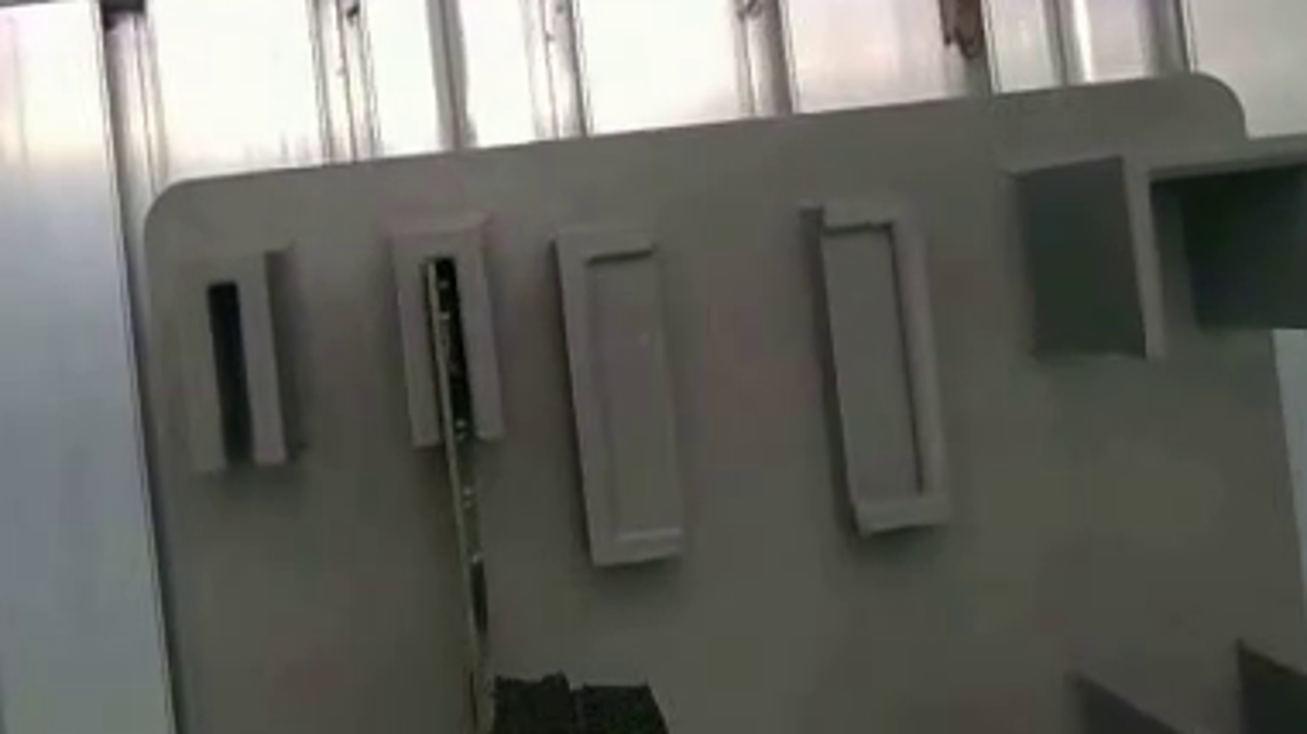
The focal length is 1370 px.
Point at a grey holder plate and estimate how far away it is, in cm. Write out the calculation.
Position in the image: (797, 488)
Opposite edges: (167, 567), (1284, 466)
Apparent size = √((1284 − 167)² + (567 − 466)²) = 1122 px
Real size ≈ 20.9 cm
Depth = focal length × real size / apparent size = 1370 × 20.9 / 1122 = 25.5 cm
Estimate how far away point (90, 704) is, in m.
0.248
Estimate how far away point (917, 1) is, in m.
0.261
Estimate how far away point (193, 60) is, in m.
0.255
